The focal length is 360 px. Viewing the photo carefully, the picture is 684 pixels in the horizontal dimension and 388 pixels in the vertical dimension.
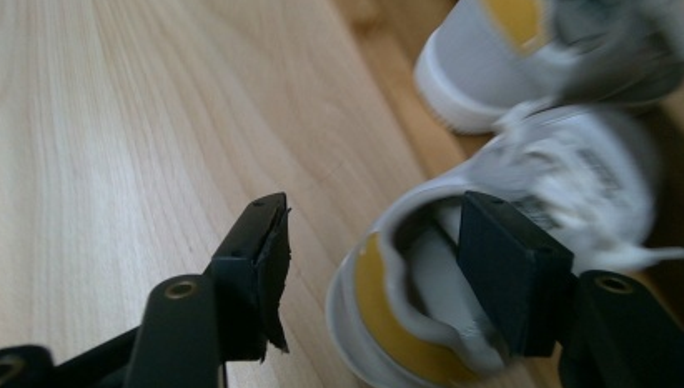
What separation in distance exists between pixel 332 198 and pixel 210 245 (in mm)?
61

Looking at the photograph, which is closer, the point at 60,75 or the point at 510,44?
the point at 510,44

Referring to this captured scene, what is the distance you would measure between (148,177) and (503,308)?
0.164m

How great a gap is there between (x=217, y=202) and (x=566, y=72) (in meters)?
0.171

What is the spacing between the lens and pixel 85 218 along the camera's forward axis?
16.4cm

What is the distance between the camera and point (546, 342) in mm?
71

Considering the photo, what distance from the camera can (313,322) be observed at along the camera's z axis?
0.158 metres

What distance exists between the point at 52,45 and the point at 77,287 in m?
0.137

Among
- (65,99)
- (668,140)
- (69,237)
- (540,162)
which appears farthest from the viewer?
(668,140)

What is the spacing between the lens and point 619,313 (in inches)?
2.27

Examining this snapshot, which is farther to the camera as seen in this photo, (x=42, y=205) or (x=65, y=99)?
(x=65, y=99)

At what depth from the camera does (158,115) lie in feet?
0.618

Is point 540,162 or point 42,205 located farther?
point 42,205

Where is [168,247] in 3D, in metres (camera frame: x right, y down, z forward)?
(-0.078, 0.024, 0.163)

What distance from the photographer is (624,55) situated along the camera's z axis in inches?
6.19

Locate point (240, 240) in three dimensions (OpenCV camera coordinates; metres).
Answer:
(-0.021, 0.010, 0.076)

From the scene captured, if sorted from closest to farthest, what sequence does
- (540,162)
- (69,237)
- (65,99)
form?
(540,162) < (69,237) < (65,99)

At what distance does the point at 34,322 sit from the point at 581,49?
255 mm

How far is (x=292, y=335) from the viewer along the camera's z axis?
15.4 centimetres

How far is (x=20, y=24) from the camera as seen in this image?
0.202m

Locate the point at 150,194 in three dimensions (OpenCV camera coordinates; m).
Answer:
(-0.091, 0.000, 0.172)

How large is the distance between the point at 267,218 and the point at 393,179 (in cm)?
11.2

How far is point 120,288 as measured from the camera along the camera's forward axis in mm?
154
